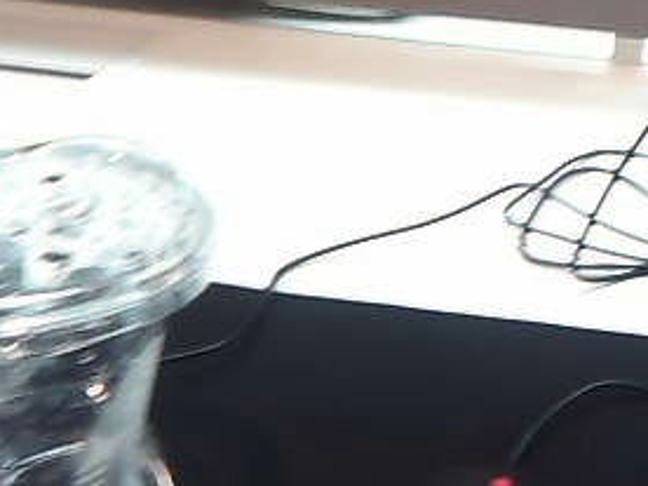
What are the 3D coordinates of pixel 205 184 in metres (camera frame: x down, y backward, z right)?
(-0.030, -0.549, -0.059)

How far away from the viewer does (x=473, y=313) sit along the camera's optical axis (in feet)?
1.427

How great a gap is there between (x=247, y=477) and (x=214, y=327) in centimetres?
9.1

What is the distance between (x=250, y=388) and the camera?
390mm

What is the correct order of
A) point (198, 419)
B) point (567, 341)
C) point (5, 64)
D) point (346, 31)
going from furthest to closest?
point (346, 31) > point (5, 64) > point (567, 341) > point (198, 419)

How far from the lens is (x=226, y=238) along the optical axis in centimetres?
49.8

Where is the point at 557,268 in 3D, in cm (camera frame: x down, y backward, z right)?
(1.2, -46.3, 10.3)

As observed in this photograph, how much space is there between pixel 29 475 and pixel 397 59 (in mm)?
485

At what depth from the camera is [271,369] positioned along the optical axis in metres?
0.400

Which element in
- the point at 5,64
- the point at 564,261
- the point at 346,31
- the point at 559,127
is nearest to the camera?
the point at 564,261

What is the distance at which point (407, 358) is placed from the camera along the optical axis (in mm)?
402

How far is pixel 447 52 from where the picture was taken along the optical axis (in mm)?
721

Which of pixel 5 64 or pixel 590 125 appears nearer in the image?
pixel 590 125

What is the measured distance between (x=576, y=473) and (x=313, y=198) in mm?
231

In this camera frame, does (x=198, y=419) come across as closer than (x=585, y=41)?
Yes

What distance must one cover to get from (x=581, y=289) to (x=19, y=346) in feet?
0.879

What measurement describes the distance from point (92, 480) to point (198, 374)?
0.407ft

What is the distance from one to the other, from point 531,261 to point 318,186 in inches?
4.92

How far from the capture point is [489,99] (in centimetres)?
64.1

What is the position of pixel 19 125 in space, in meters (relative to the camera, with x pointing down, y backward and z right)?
(-0.065, -0.623, -0.166)

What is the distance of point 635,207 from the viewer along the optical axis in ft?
1.685

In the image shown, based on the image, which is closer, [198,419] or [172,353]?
[198,419]

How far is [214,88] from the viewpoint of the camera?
2.196 ft
